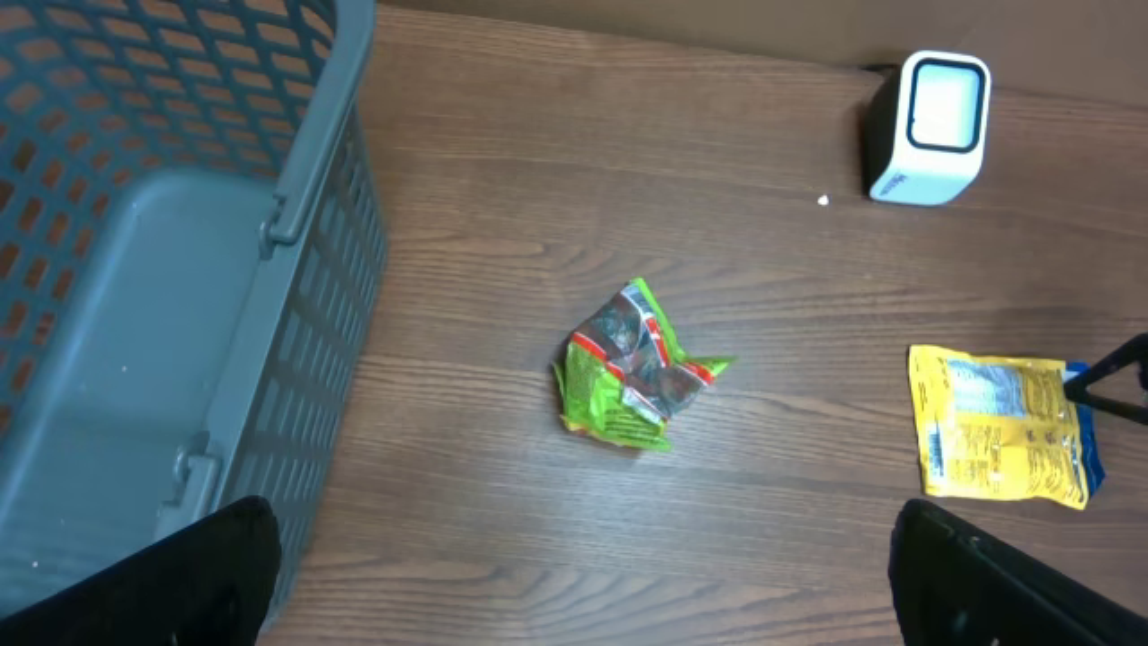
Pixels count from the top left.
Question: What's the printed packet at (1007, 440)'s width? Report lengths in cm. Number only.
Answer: 17.1

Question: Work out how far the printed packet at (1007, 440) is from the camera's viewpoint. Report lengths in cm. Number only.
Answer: 53.2

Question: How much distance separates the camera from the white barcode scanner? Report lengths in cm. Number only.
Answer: 54.5

